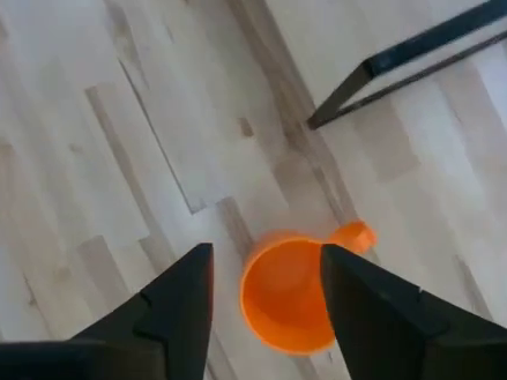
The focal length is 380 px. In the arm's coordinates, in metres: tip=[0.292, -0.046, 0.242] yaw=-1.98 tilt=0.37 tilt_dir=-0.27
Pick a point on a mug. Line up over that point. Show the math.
Mug: at (285, 295)
Where the gripper would land: (267, 216)
Offset right in the picture ≈ 0.018 m
Offset up in the picture ≈ -0.074 m
Picture right, in the arm's axes = (cos(yaw), sin(yaw)) = (cos(-1.98), sin(-1.98)) = (-0.398, -0.917)
Picture up, in the arm's axes = (-sin(yaw), cos(yaw)) = (0.917, -0.398)
Move = offset right × picture right + offset up × picture up = 0.018 × (-0.398, -0.917) + (-0.074) × (0.917, -0.398) = (-0.075, 0.013) m
Target = tip + move = (0.292, -0.046) + (-0.075, 0.013) = (0.217, -0.033) m
Distance to move = √((-0.075)² + 0.013²) = 0.076 m
Lined up to begin with (within 0.02 m)? 0.076 ≥ 0.02, so no
